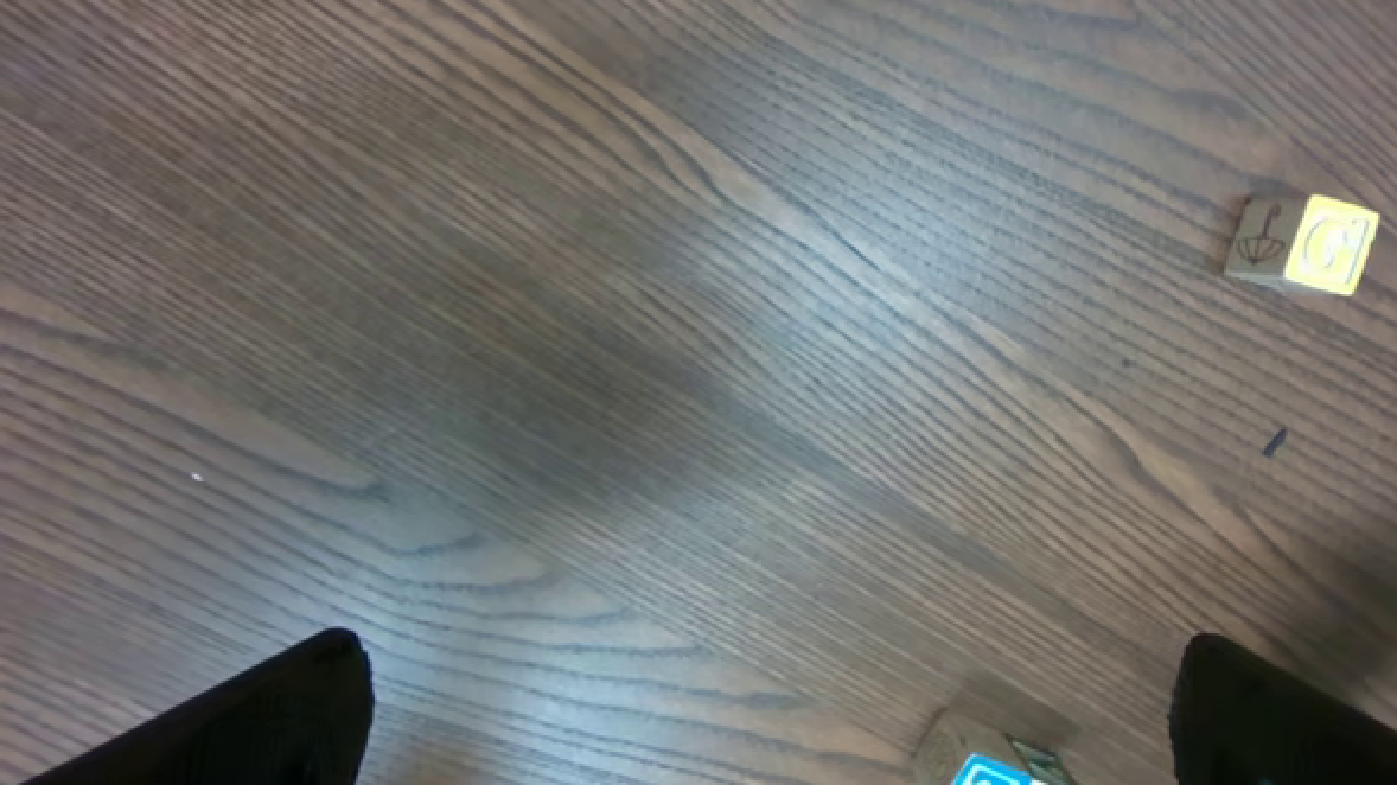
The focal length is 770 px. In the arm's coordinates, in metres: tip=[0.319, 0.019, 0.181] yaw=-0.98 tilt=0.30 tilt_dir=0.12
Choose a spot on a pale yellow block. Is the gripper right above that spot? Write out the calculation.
Pale yellow block: pixel (1305, 243)
Going straight down, the gripper lands at: (688, 398)
Offset right in the image ≈ 0.214 m
Offset up in the image ≈ 0.057 m
Image right, in the arm's axes = (cos(yaw), sin(yaw)) = (cos(-0.98), sin(-0.98)) = (0.557, -0.830)
Image up, in the arm's axes = (-sin(yaw), cos(yaw)) = (0.830, 0.557)
Move = offset right * image right + offset up * image up = 0.214 * (0.557, -0.830) + 0.057 * (0.830, 0.557) = (0.167, -0.146) m
Goal = tip + move = (0.319, 0.019) + (0.167, -0.146) = (0.486, -0.127) m
Distance to move = sqrt(0.167^2 + (-0.146)^2) = 0.222 m
Lined up (within 0.02 m)? 0.222 >= 0.02, so no
